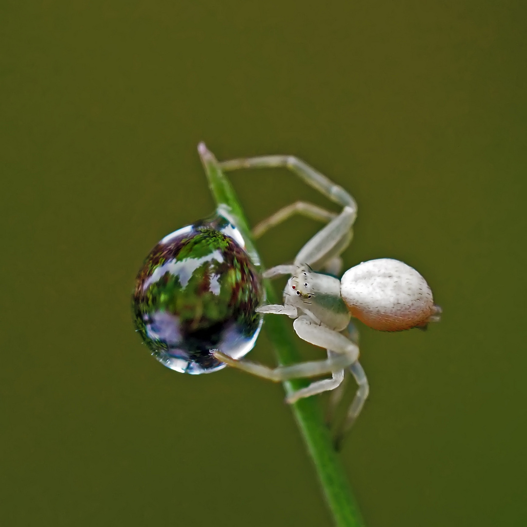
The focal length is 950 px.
Question: Let's figure out how wide the crab spider at x=331, y=294 is. Give it in meters. Round it.
Answer: 0.01 m.

Question: Checking: how far is the crab spider at x=331, y=294 from the water droplet at x=198, y=296? Give it in meters. Round it.
Answer: 0.01 m.

